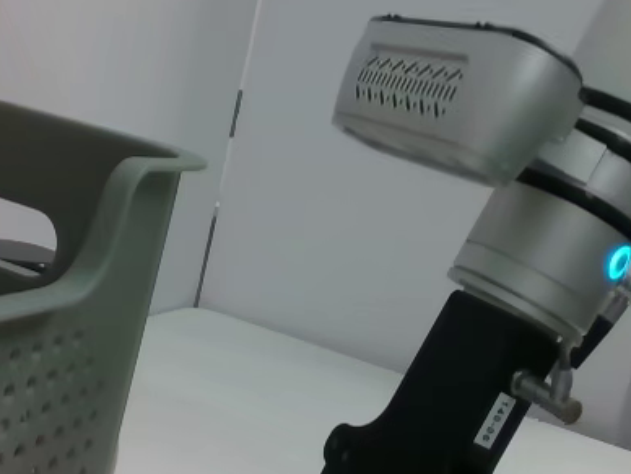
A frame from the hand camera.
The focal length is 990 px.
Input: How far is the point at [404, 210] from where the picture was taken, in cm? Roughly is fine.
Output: Roughly 88 centimeters.
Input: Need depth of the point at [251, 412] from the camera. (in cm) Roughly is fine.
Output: Approximately 69 centimeters.
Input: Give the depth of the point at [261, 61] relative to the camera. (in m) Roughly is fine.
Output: Maybe 0.91 meters.
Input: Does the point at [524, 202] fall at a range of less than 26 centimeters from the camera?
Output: No
